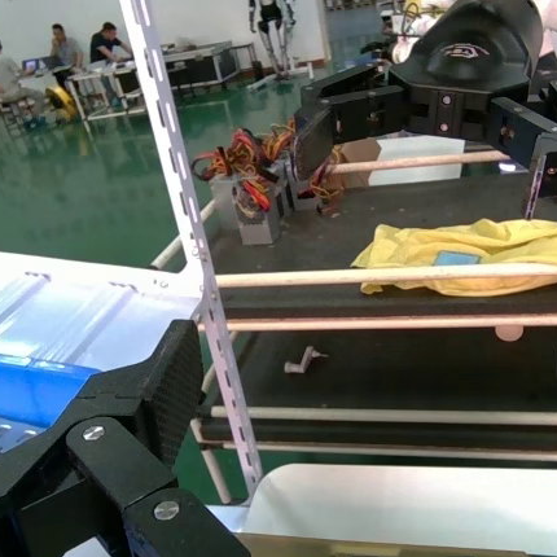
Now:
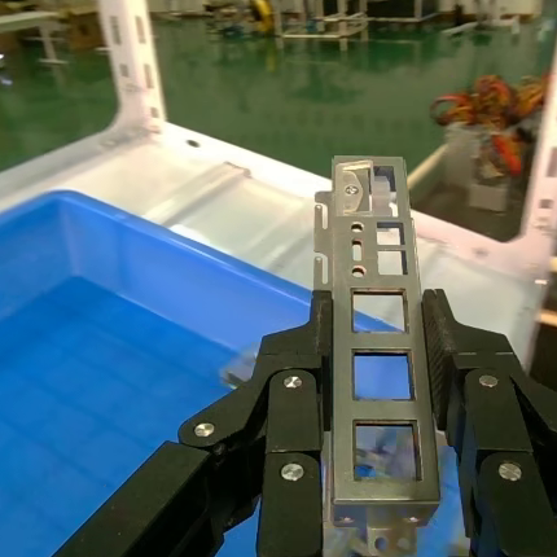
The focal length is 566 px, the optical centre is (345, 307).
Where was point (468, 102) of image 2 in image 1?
[221, 157]
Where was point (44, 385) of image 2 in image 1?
out of view
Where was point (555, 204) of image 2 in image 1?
[193, 235]
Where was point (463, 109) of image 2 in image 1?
[219, 163]
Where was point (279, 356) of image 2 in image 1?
moved
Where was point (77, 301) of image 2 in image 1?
out of view
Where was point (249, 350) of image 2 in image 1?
out of view
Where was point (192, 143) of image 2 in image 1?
out of view
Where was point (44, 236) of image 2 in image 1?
out of view
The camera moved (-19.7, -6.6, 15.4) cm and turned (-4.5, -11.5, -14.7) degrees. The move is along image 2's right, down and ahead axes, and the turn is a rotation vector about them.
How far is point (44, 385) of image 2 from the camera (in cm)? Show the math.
Same point in image 1: out of view, so can't triangulate
Depth ~ 36.7 cm
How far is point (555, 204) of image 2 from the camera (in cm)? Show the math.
Same point in image 1: (193, 235)
Lens distortion: small
Without the rotation = (193, 235) rotated by (4.5, 11.5, 14.7) degrees = (336, 171)
Parallax in x = 336 - 555 = -219 px
Pixels from centre = 336 - 345 = -9 px
Depth = (focal length * move right - pixels from centre * move ahead) / parallax = (566 * (-19.7) - (-9) * 15.4) / (-219) = (-11150.2 - (-138.6)) / (-219) = -11011.6 / (-219) = 50.3 cm
